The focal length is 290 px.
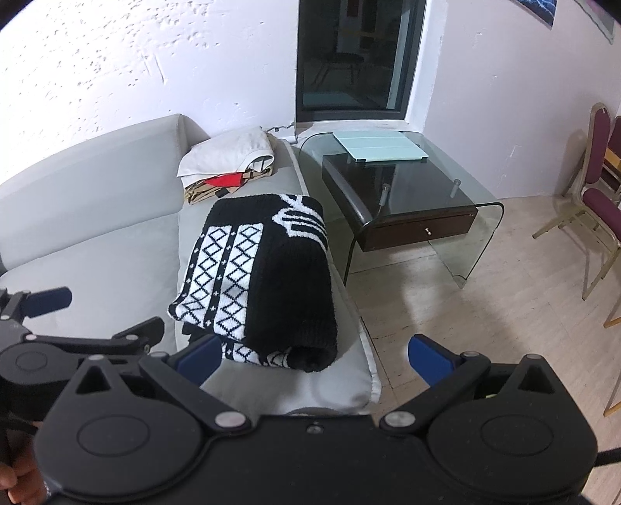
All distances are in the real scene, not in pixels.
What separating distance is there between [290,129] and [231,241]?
612 millimetres

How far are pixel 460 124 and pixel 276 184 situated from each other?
931 millimetres

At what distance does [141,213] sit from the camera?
71.1 cm

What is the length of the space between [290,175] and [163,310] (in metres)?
0.430

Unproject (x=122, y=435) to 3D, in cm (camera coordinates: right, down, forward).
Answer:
(-4.1, 3.5, 4.3)

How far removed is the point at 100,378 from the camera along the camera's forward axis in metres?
0.068

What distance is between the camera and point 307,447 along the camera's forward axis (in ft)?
0.162

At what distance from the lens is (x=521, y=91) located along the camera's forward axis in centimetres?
95.5

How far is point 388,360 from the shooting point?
0.882m

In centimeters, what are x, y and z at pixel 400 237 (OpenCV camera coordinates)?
(22.2, -8.5, 77.8)

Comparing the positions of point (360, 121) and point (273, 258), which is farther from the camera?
point (360, 121)

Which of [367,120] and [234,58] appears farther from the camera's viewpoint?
[367,120]

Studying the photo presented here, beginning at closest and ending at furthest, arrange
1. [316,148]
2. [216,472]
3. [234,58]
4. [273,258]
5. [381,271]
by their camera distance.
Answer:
[216,472] < [273,258] < [234,58] < [316,148] < [381,271]

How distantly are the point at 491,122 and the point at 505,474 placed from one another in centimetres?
148.8

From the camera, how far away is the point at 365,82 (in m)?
0.952

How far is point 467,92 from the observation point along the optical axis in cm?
94.1

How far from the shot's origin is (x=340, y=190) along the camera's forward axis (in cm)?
75.8
